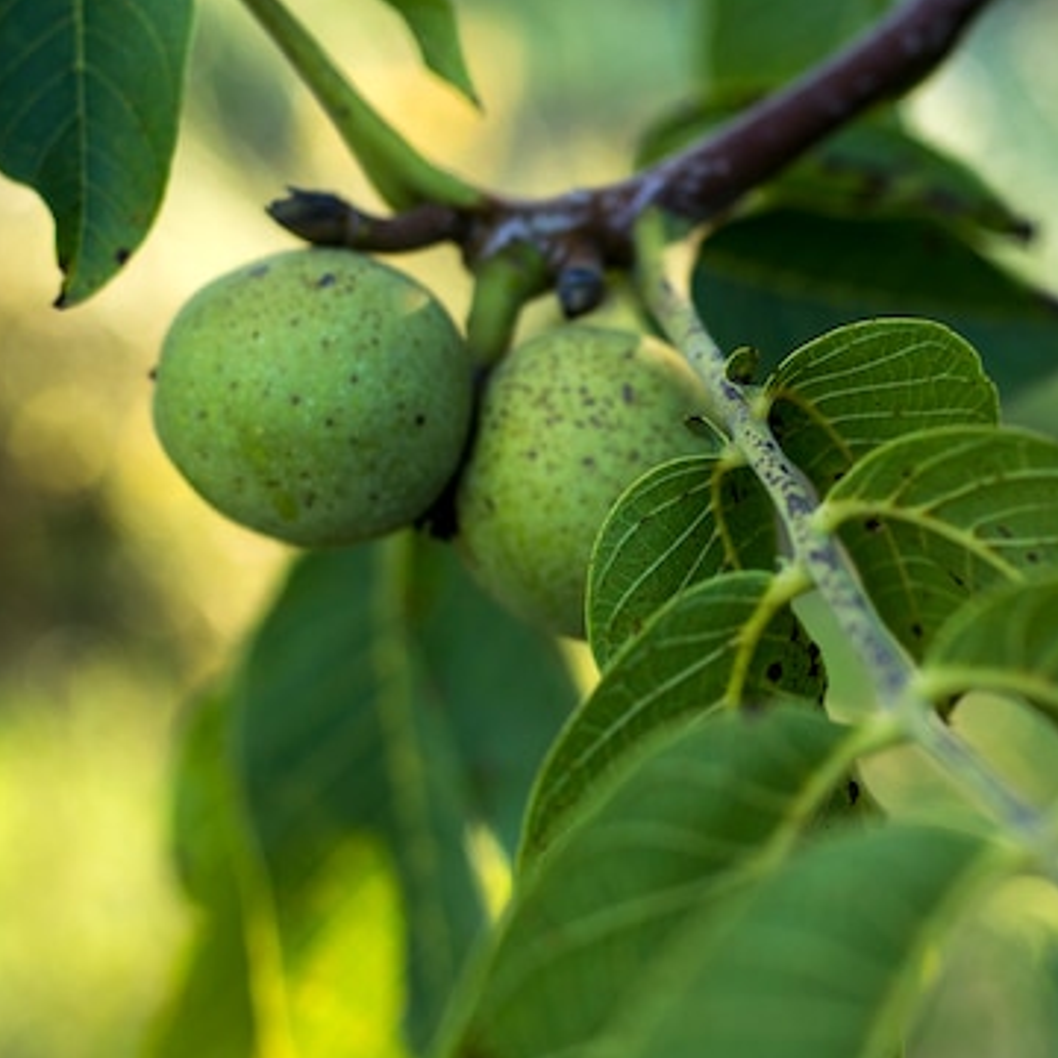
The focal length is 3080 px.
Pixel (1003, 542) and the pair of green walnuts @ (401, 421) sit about 10.1cm from each other.
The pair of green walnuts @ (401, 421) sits 43.4cm from the camera.
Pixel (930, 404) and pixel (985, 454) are 2.9cm apart.
